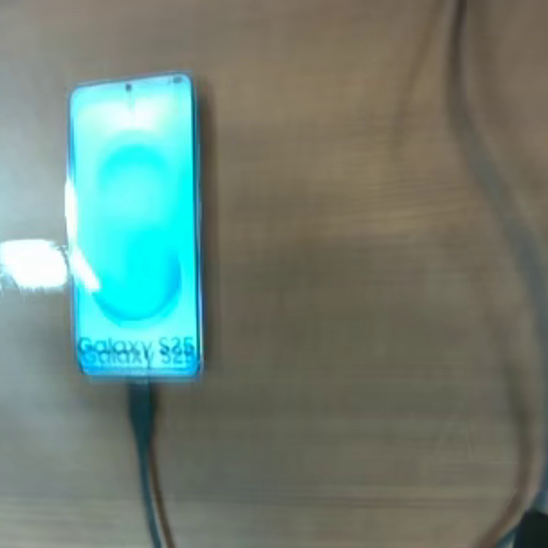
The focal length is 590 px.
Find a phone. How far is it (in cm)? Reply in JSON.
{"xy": [134, 155], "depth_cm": 30.6}
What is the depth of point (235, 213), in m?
0.302
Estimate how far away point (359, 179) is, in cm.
28.6
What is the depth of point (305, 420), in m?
0.294
